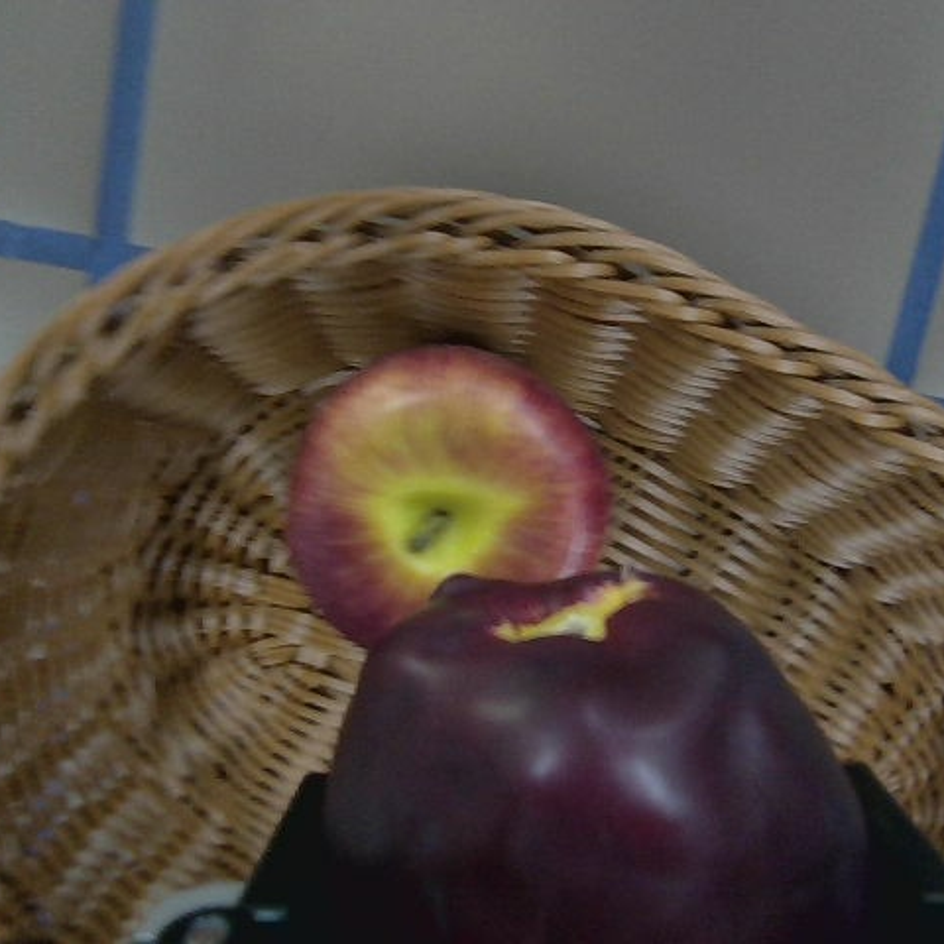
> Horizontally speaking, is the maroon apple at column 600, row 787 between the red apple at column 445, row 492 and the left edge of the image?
No.
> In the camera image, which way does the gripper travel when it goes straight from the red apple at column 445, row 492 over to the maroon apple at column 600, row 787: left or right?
Right.
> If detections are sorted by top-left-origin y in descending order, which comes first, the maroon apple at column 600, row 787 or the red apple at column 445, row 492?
The maroon apple.
